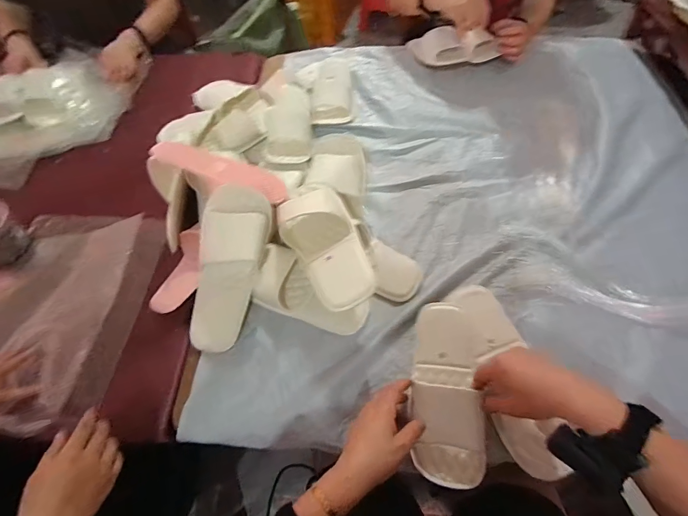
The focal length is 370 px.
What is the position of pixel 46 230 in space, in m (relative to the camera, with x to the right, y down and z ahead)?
(-0.603, -0.055, 0.753)

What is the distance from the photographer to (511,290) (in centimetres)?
59.7

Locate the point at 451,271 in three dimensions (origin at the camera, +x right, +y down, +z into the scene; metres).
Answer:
(0.176, 0.023, 0.609)

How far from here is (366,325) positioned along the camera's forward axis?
1.899 feet

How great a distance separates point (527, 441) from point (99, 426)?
538 millimetres

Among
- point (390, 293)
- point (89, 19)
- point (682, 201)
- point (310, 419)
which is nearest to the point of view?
point (310, 419)

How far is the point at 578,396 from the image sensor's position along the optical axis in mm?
384

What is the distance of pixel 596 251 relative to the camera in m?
0.612

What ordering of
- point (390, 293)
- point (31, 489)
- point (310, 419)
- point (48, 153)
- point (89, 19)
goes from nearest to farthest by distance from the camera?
point (31, 489) → point (310, 419) → point (390, 293) → point (48, 153) → point (89, 19)

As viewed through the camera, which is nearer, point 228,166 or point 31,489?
point 31,489

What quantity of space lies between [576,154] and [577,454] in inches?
21.85

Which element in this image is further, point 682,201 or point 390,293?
point 682,201

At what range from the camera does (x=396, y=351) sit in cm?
55.8

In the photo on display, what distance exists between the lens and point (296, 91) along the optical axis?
877 millimetres

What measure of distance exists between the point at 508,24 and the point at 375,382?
86.6 centimetres

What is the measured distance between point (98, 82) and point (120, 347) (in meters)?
0.706

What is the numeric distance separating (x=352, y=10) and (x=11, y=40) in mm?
1758

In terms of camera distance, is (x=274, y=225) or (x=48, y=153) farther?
(x=48, y=153)

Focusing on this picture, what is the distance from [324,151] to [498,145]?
355 mm

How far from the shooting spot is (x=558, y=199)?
673 mm

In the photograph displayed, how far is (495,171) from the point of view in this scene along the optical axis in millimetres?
732

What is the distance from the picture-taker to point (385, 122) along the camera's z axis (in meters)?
0.823

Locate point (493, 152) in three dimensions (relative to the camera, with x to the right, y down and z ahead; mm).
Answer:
(302, -212, 750)
